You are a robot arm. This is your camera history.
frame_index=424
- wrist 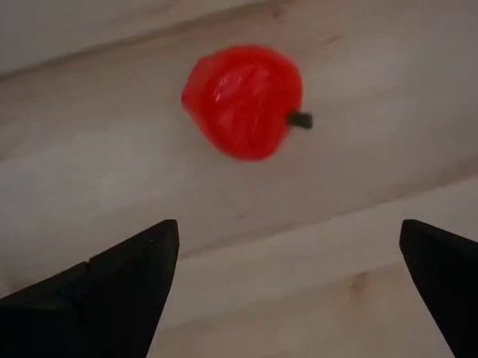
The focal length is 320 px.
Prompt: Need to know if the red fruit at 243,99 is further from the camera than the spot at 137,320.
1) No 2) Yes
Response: 2)

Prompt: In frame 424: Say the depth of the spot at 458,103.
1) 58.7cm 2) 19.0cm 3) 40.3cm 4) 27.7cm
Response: 2)

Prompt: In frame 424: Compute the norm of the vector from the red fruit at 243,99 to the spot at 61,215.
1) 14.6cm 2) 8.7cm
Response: 1)

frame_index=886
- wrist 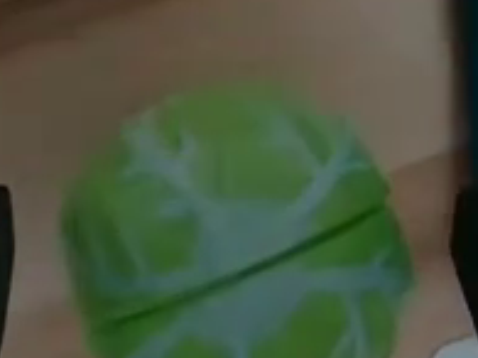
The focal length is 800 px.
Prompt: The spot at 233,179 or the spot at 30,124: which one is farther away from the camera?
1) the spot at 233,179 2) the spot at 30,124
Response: 2)

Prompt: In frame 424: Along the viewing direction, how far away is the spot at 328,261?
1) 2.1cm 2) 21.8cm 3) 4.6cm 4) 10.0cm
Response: 2)

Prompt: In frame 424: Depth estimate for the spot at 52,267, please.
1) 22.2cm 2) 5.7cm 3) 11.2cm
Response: 1)

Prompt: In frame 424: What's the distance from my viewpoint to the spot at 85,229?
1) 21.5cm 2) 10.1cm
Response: 1)

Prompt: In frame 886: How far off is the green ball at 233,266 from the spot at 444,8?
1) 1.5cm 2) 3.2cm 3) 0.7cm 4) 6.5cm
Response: 4)

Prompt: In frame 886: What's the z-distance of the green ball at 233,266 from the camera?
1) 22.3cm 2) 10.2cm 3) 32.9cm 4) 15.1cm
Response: 2)

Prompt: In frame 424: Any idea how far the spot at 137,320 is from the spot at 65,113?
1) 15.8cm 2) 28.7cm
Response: 1)

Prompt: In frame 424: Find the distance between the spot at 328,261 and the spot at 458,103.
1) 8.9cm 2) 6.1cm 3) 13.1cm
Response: 3)

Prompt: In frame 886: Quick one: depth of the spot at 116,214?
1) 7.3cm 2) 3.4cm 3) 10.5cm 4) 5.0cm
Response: 3)

